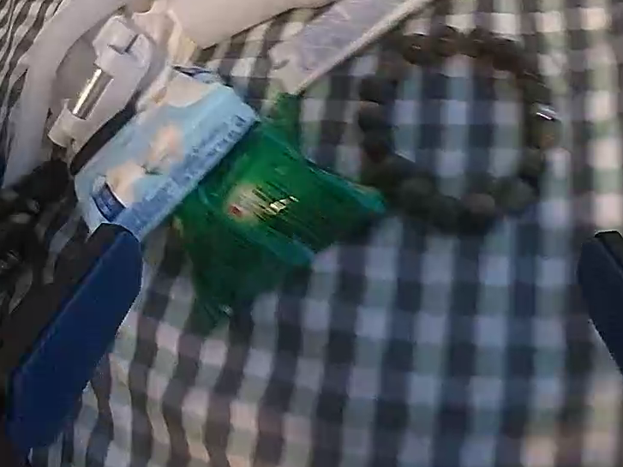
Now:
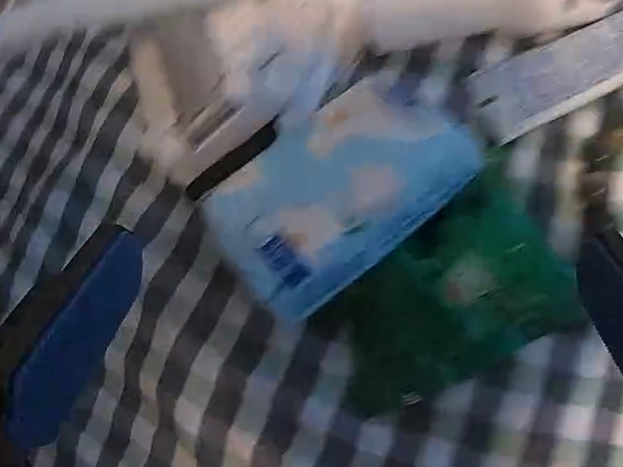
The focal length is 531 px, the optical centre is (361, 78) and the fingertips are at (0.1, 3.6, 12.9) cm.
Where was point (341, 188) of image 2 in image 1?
[145, 144]
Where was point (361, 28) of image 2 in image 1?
[185, 31]
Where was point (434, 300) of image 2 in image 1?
[226, 225]
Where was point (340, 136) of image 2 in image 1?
[154, 110]
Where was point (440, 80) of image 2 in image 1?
[250, 56]
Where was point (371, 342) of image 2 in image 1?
[199, 271]
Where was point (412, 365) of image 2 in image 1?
[225, 283]
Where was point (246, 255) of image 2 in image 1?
[87, 203]
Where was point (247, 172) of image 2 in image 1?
[100, 151]
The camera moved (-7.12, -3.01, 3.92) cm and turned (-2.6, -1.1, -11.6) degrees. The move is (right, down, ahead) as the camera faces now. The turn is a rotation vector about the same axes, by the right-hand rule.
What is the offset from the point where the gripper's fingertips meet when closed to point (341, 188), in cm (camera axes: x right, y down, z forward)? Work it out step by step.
Match in image 1: (145, 144)
Lens distortion: too large to triangulate
Estimated depth ≈ 14.3 cm
Right of the camera = (x - centre x) * depth / focal length = (341 - 361) * 14.3 / 531 = -0.5 cm
Down from the camera = (y - centre y) * depth / focal length = (188 - 78) * 14.3 / 531 = 3.0 cm
From the fingertips = (right, down, depth) - fingertips = (-0.5, 3.0, 14.3) - (0.1, 3.6, 12.9) = (-0.6, -0.6, 1.4) cm
Between the fingers? maybe
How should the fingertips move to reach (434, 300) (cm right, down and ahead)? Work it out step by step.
Match in image 1: (226, 225)
Lens distortion: noticeable, but triangulation still works here
Corrected for the turn = (226, 225) rotated by (2.6, 1.1, 11.6) degrees = (214, 170)
Disparity in x = 214 - 434 = -220 px
Pixels from centre = 214 - 361 = -147 px
Depth = (focal length * move right - pixels from centre * move ahead) / disparity = (531 * (-7.12) - (-147) * 3.92) / (-220) = (-3780.72 - (-576.24)) / (-220) = -3204.48 / (-220) = 14.6 cm
Right of the camera ≈ 2.1 cm
Down from the camera ≈ 6.5 cm
From the fingertips = (right, down, depth) - fingertips = (2.1, 6.5, 14.6) - (0.1, 3.6, 12.9) = (2.0, 2.9, 1.7) cm
Between the fingers? no
